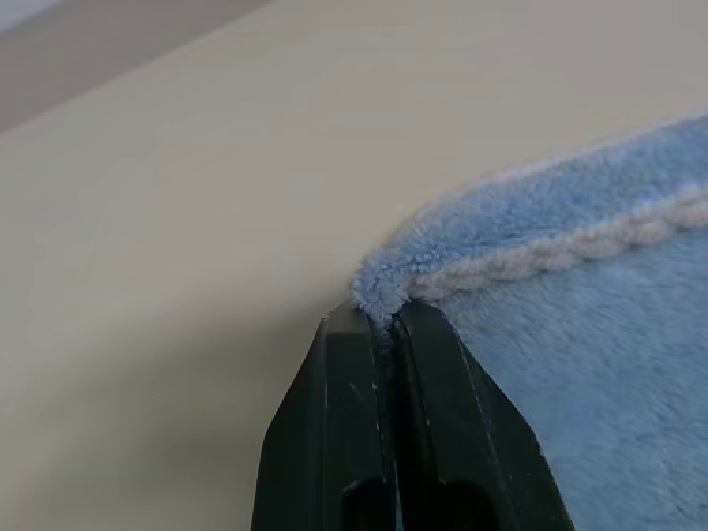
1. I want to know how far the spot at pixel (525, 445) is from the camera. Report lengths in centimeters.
Close to 6.6 cm.
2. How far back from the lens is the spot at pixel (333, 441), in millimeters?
Roughly 63 mm from the viewpoint.
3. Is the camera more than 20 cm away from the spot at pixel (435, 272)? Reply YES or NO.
NO
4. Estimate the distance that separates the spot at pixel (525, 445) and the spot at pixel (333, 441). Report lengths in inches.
My estimate is 0.9 in.
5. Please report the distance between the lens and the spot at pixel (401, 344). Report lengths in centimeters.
7.9 cm, roughly.
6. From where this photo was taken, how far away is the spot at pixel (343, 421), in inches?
I'd estimate 2.6 in.
